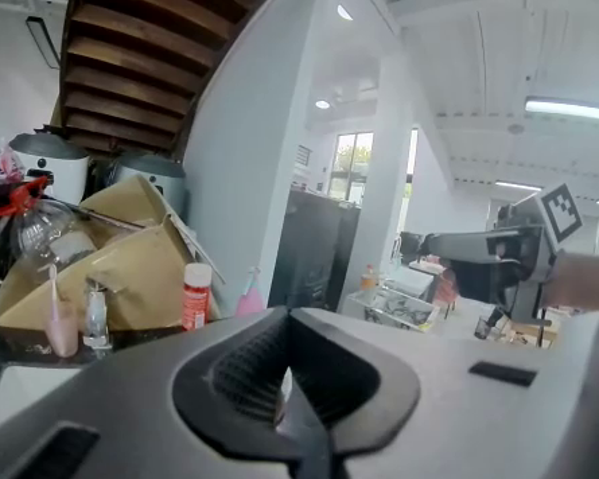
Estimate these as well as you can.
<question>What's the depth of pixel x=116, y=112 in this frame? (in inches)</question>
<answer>48.1 inches.</answer>
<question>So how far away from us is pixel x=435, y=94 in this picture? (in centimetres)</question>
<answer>191.8 centimetres.</answer>
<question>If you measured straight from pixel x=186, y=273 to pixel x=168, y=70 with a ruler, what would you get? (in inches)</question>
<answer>70.7 inches.</answer>
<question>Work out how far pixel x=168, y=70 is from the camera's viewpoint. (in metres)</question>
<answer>1.114 metres.</answer>
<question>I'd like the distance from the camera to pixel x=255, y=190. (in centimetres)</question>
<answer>97.4 centimetres.</answer>
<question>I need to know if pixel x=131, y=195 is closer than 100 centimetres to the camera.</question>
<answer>Yes.</answer>
